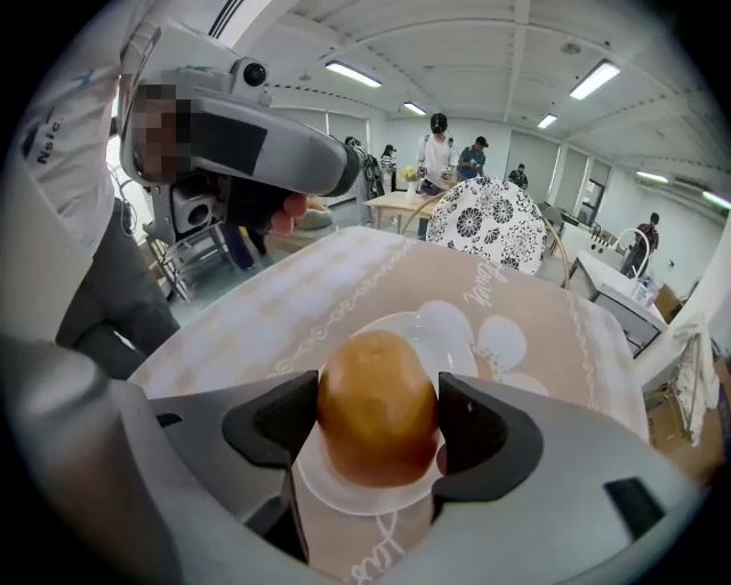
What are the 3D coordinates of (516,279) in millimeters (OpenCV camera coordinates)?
(237, -18, 233)

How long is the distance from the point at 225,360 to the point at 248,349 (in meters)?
0.031

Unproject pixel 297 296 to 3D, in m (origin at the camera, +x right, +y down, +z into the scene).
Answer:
(-0.103, 0.009, 0.229)

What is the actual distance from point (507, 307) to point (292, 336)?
271 mm

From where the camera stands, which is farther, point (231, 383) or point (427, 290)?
point (427, 290)

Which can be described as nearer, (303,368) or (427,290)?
(303,368)

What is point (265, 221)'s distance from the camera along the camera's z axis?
10.6 cm

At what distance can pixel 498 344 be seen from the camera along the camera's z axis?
0.524 ft

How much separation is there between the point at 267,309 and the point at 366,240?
0.223 m

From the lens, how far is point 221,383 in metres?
0.134

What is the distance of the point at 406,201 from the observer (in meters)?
1.497

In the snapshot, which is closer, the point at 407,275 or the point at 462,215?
the point at 407,275

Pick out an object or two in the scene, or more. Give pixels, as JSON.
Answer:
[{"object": "small white plate", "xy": [447, 330]}]

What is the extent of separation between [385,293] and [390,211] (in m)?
1.448

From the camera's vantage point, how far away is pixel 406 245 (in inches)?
12.61

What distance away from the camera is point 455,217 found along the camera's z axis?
51.6cm

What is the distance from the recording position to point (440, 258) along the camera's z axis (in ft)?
0.921

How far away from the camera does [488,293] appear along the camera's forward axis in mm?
216
